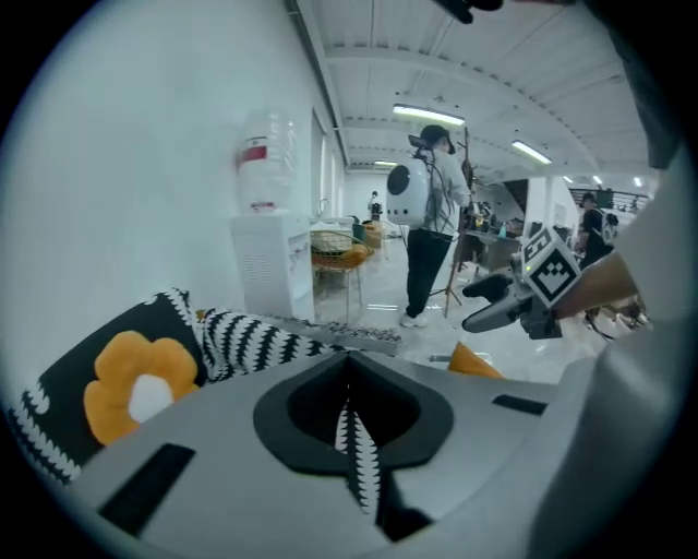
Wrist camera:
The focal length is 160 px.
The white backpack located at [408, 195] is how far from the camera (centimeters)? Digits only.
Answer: 83.1
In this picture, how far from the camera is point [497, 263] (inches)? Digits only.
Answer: 74.6
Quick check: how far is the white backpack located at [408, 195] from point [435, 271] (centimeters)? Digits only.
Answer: 58.2
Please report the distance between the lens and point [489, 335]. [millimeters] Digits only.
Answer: 1095
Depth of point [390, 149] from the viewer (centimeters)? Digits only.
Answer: 407.9
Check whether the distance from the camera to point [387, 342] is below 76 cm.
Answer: Yes.
